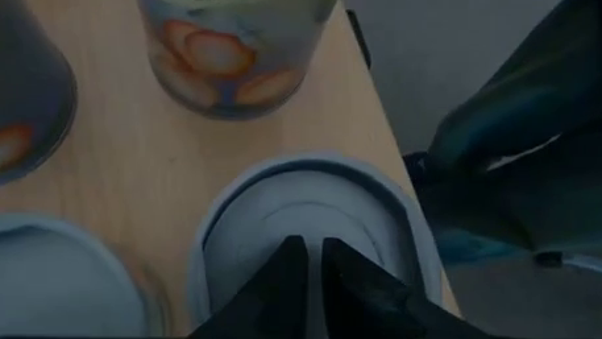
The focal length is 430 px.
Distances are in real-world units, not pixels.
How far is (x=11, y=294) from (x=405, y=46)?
4.456 feet

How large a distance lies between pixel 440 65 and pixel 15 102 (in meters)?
1.367

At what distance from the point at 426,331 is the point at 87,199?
136mm

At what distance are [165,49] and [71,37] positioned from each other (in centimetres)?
6.8

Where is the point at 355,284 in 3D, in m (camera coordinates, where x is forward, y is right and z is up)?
(0.079, 0.010, -0.021)

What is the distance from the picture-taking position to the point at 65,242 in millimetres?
118

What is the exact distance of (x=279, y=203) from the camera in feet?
0.428

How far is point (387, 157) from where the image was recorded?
0.180 metres

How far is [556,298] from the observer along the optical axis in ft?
4.266

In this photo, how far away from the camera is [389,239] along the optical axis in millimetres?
134

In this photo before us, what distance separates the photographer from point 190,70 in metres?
0.140

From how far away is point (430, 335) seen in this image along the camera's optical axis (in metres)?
0.060

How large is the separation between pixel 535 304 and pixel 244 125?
1.388 m

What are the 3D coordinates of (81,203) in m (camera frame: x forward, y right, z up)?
(0.154, -0.082, -0.013)

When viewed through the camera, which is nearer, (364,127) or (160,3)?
(160,3)

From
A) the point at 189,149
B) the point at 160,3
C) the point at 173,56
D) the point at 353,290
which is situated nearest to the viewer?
the point at 353,290

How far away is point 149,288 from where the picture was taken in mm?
150

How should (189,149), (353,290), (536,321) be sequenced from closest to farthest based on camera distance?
(353,290) → (189,149) → (536,321)

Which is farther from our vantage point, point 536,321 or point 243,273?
point 536,321

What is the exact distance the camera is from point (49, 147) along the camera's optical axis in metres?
0.153

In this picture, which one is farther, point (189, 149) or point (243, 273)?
point (189, 149)

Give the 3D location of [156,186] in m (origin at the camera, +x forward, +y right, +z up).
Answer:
(0.161, -0.056, -0.007)

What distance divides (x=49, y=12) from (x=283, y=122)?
11.0 centimetres
